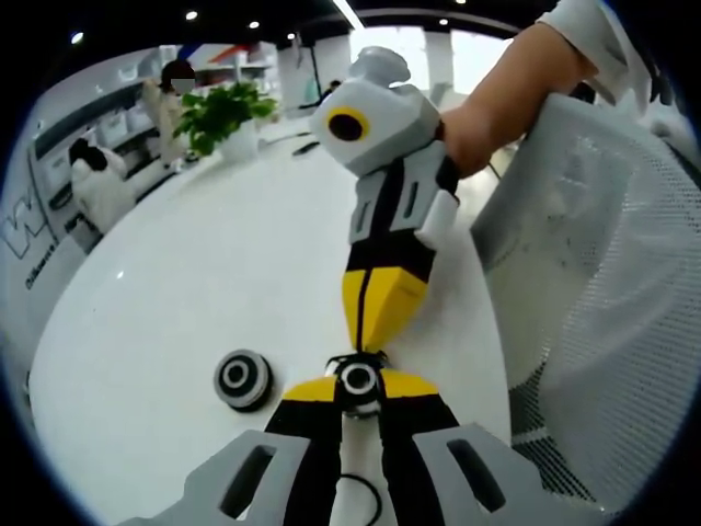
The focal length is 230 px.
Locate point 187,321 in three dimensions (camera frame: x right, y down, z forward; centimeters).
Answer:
(-16.7, 5.2, 18.3)

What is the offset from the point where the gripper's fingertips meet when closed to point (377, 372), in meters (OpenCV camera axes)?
(0.009, 0.000, 0.008)

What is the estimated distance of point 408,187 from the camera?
0.418ft

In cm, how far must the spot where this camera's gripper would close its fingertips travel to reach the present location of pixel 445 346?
6.6

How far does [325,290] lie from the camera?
19.6 cm

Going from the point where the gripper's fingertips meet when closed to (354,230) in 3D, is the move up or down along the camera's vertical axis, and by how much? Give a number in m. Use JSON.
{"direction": "up", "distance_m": 0.084}

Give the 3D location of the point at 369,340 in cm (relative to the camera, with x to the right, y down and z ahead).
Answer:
(0.7, 3.7, 11.7)

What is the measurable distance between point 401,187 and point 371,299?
7.5cm

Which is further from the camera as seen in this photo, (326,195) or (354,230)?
(326,195)

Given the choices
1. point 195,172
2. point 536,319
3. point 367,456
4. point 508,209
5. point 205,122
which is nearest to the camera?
point 367,456

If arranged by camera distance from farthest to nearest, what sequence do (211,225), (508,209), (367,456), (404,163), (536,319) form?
(211,225)
(508,209)
(536,319)
(404,163)
(367,456)

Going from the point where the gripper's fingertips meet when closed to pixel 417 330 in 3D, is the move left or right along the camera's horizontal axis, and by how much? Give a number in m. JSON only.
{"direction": "right", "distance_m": 0.041}

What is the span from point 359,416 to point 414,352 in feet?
0.189

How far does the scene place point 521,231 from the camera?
187mm

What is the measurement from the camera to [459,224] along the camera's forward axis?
24.8 centimetres

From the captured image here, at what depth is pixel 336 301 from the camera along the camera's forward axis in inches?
7.35

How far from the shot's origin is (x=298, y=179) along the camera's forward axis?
399 mm

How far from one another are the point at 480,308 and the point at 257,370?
16.9 centimetres

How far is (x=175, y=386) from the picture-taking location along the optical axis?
133 millimetres

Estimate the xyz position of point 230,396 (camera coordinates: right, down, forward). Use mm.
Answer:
(-79, 80, 115)

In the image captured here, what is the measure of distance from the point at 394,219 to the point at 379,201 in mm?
24

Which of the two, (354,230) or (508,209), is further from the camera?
(508,209)

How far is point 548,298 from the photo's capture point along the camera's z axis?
152 millimetres

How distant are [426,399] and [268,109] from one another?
2.606 ft

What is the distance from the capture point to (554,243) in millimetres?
149

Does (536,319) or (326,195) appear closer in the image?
(536,319)

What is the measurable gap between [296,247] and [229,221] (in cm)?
15.7
